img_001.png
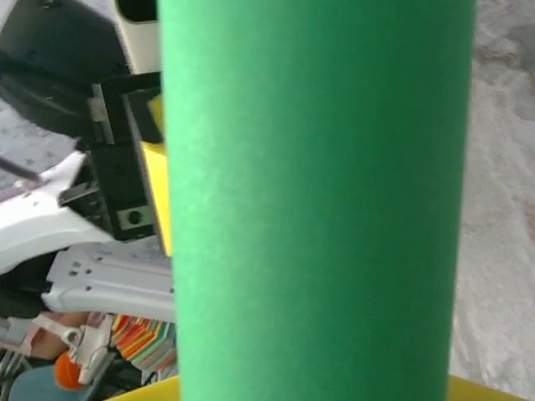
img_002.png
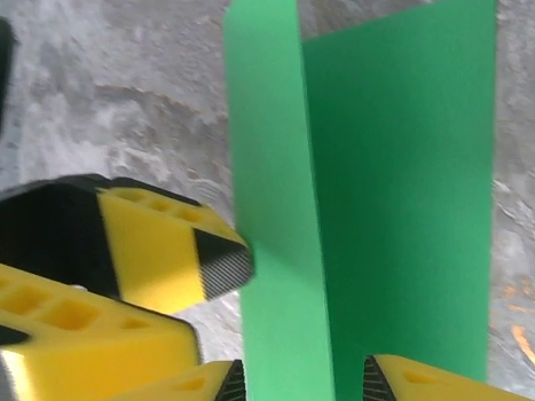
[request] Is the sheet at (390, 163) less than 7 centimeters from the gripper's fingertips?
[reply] Nope
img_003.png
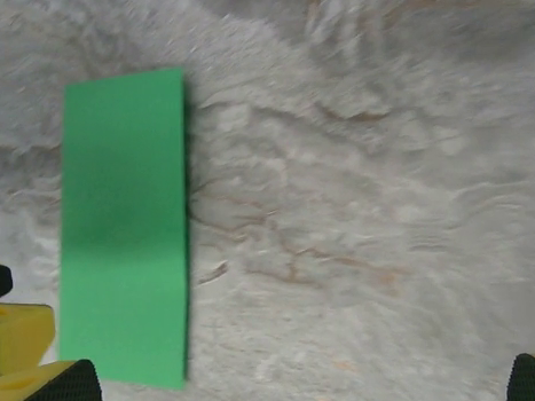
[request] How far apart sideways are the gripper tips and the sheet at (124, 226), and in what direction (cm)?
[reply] Left: 11.6 centimeters
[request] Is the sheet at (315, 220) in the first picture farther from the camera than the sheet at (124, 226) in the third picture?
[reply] Nope
